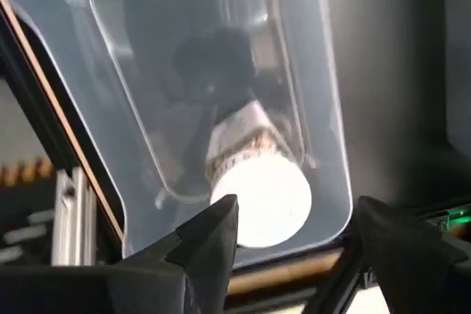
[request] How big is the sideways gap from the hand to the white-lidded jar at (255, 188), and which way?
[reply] 1.8 cm to the left
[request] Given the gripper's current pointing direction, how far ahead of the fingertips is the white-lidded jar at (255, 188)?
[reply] 3.5 cm
